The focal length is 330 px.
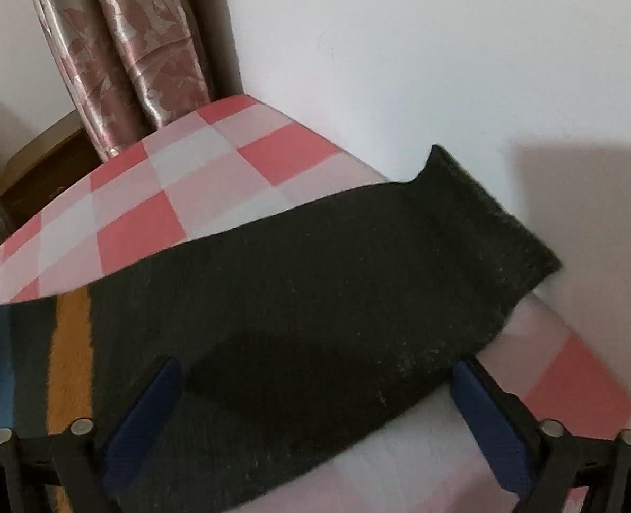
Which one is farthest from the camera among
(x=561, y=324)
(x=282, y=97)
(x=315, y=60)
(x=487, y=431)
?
(x=282, y=97)

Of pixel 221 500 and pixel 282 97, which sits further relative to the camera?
pixel 282 97

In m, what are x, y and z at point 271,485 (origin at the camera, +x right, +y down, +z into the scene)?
(-0.015, 0.079, 0.092)

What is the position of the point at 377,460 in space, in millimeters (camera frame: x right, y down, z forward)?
(22, 71, 97)

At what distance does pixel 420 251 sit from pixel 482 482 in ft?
0.322

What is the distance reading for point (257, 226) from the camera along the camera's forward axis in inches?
6.00

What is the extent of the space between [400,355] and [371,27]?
13.8 cm

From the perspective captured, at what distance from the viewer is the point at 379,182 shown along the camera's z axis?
177mm

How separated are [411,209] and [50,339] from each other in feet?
0.647

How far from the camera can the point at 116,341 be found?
12.3cm

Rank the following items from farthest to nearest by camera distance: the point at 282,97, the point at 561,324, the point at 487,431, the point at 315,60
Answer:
the point at 282,97 > the point at 315,60 > the point at 561,324 > the point at 487,431

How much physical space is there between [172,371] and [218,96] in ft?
0.900

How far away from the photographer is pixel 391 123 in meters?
0.151

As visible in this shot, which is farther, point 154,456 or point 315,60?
point 315,60

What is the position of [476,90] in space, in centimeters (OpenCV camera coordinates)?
(5.9, -6.2, 9.9)

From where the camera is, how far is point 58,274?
164mm

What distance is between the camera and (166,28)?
189mm

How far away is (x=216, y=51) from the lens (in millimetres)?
244

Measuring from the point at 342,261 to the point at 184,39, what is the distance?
0.730ft

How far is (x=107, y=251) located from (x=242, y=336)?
0.379 feet

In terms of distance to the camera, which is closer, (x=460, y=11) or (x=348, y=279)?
(x=460, y=11)

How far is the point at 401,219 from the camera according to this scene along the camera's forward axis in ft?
0.477

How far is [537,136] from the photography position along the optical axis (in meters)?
0.088
